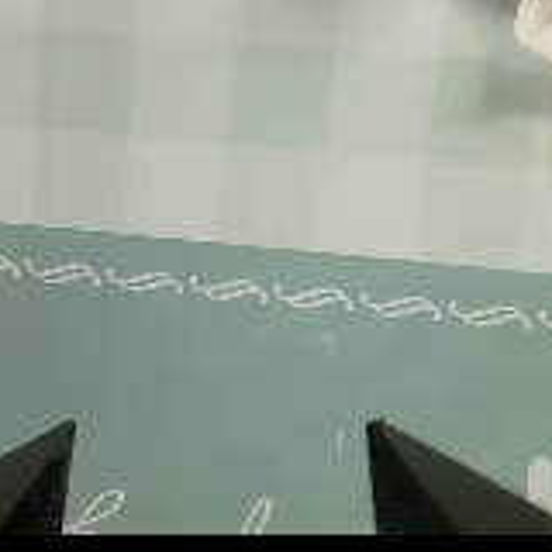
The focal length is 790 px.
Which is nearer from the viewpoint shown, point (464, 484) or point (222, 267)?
point (464, 484)

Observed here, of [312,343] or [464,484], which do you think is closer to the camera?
[464,484]

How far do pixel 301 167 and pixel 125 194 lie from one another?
7.4 centimetres

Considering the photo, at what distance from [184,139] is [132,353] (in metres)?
0.094

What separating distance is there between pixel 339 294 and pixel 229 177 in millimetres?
67

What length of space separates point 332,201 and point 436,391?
0.091 m

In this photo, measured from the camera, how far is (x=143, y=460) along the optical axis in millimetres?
342

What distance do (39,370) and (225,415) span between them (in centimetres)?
8.3

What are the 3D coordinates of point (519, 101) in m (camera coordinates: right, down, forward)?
(0.095, -0.068, 0.320)

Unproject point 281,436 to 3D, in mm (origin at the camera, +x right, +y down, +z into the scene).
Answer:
(2, 69, 340)

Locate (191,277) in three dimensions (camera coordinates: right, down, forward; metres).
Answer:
(-0.036, 0.001, 0.333)

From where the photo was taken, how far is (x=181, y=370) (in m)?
0.337

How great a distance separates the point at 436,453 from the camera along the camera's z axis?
6.92 inches

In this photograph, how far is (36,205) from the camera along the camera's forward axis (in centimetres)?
33.0

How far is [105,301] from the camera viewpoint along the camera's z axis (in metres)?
0.335

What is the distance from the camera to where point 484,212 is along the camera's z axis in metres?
0.326

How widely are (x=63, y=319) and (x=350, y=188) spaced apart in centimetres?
13.3

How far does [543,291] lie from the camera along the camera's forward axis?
12.98 inches

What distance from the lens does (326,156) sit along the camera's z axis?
0.325 meters

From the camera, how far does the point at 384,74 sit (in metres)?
0.320
